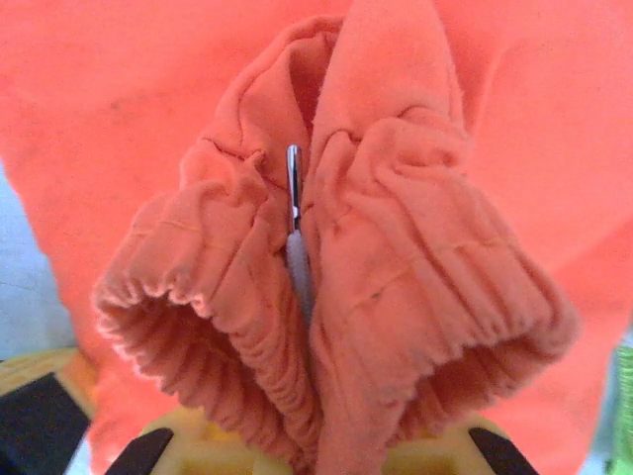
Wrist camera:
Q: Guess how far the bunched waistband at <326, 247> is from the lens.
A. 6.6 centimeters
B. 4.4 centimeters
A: A.
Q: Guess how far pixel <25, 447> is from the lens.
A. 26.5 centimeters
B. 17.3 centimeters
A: B.
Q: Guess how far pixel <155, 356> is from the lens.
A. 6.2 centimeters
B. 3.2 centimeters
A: A.
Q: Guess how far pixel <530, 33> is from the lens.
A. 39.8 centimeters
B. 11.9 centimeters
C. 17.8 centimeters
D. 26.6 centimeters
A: C.
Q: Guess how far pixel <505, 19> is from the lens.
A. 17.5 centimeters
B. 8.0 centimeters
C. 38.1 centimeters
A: A.
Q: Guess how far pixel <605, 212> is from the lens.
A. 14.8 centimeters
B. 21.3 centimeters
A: B.
